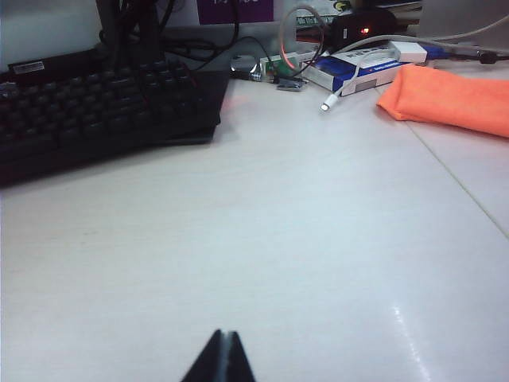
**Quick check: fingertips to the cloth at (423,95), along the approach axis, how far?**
38.2 cm

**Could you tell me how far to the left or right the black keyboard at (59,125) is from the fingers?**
left: 19.8 cm

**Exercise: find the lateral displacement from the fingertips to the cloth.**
right: 20.3 cm

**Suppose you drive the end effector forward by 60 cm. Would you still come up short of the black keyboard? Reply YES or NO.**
NO

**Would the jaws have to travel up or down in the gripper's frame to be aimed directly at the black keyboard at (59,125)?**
down

